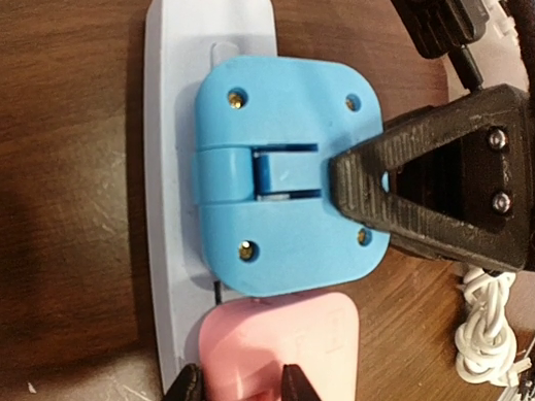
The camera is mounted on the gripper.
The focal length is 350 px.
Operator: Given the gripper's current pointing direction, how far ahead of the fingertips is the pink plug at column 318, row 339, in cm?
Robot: 1.1 cm
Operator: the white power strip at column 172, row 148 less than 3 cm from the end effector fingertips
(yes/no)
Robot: no
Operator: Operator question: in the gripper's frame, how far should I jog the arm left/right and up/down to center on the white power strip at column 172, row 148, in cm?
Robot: left 2.0 cm, up 6.0 cm
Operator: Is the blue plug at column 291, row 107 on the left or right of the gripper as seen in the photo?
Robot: right
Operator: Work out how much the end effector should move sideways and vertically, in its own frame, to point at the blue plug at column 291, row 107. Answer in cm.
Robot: right 1.3 cm, up 7.1 cm
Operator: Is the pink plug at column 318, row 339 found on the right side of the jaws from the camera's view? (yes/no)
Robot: yes
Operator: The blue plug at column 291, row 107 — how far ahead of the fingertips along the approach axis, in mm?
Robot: 33 mm
